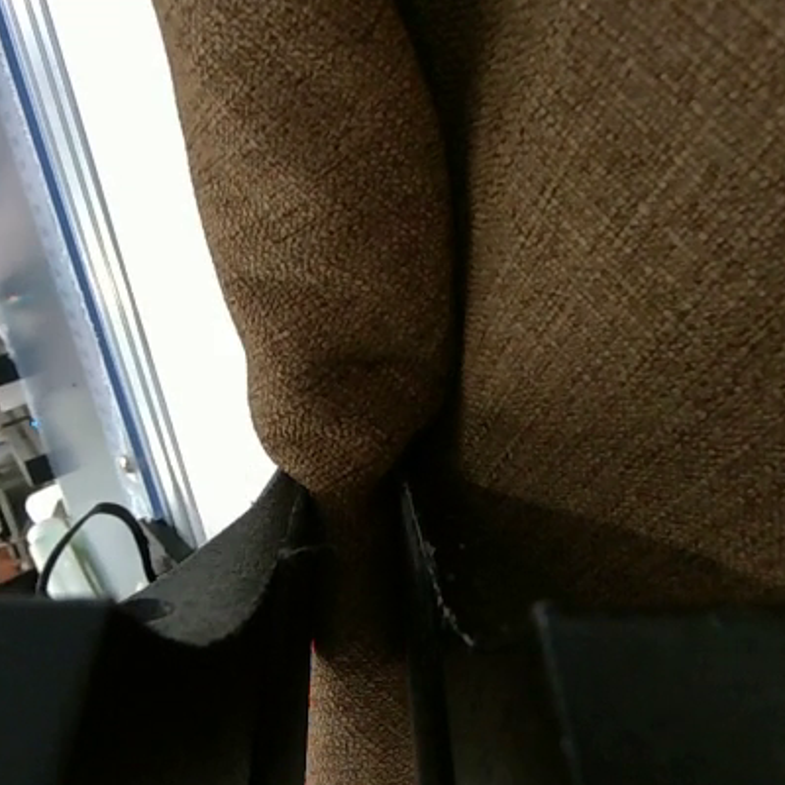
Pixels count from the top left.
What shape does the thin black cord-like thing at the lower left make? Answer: A curved arch
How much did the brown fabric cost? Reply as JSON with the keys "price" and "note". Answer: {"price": null, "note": "The price can't be told from the photo."}
Camera distance of the point near column 685, row 179 in inches? Roughly is fine. Answer: 3 in
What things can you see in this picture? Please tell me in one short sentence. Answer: I can see brown woven fabric, dark gripper jaws, a bright white area beside a metallic frame, a black curved cord or loop, and a pale bottle-like object.
